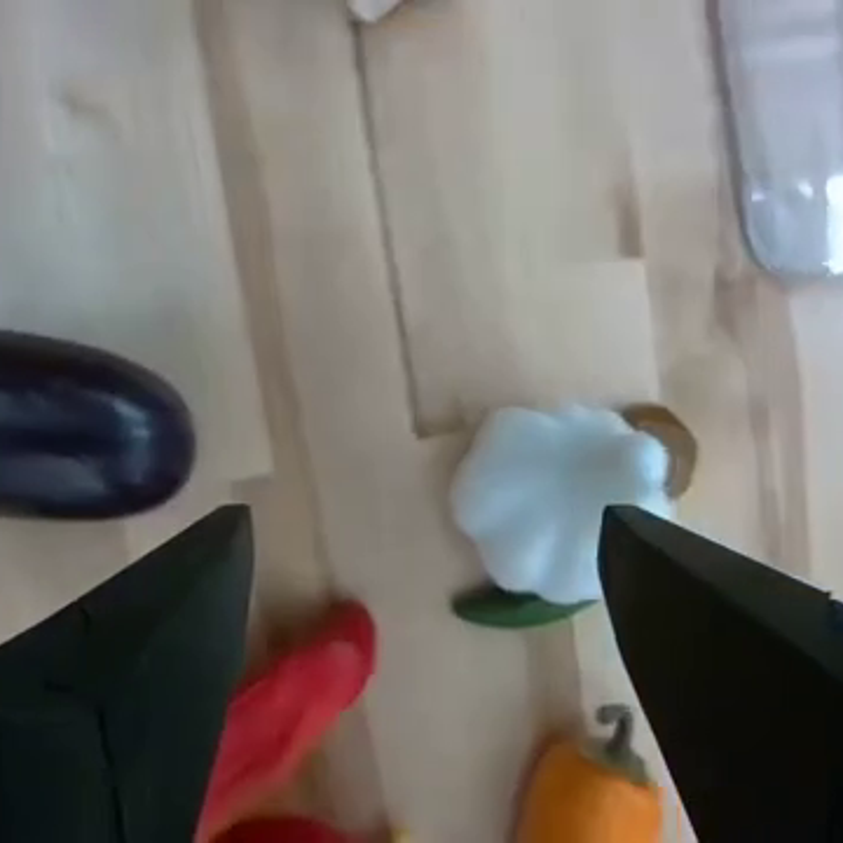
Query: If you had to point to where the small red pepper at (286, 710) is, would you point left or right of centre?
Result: left
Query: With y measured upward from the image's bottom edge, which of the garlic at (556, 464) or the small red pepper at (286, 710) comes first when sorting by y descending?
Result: the garlic
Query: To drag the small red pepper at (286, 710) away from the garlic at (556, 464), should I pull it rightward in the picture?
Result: no
